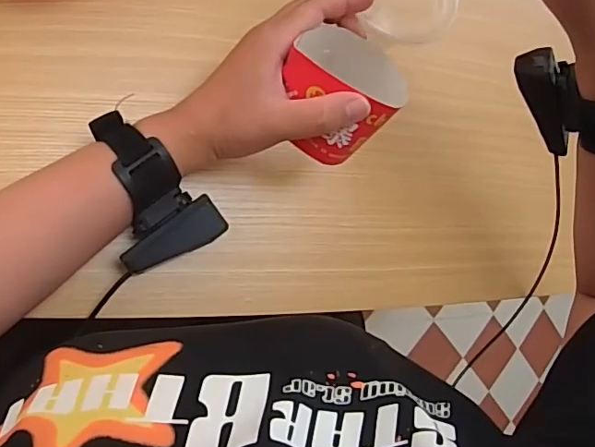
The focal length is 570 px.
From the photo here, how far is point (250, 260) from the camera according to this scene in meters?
0.409

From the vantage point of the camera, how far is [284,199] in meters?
0.429

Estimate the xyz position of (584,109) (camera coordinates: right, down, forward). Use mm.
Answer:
(184, -68, 318)

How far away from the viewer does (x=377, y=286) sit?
0.474 m

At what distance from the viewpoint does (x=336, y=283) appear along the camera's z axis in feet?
1.469

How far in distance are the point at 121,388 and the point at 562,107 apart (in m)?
0.308

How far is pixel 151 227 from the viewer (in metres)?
0.357

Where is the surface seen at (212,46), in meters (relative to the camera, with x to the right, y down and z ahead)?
(-0.061, -0.136, 0.421)

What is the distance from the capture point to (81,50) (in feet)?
1.252

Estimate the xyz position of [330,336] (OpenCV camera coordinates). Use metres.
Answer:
(0.020, 0.063, 0.321)

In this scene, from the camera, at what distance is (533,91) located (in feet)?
1.158

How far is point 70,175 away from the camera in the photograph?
31.4cm

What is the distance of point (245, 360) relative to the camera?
286 millimetres
